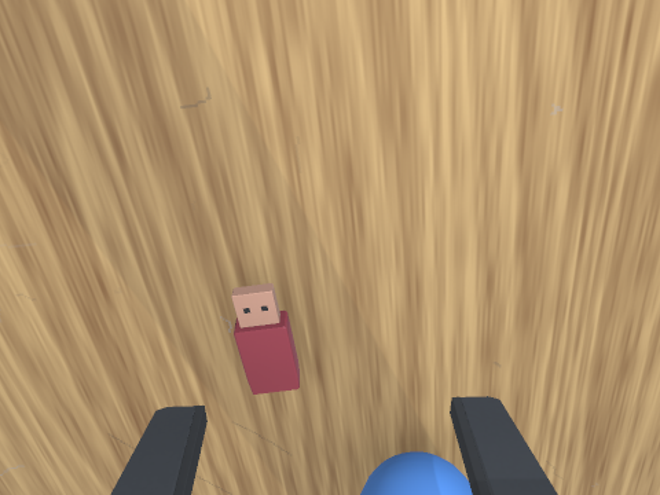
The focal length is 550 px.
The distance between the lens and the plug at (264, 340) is 164 millimetres.
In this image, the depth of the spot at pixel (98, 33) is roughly 126 millimetres.
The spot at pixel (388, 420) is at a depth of 196 millimetres.
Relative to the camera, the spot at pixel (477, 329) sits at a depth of 176 millimetres.
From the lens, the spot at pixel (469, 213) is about 154 millimetres away.
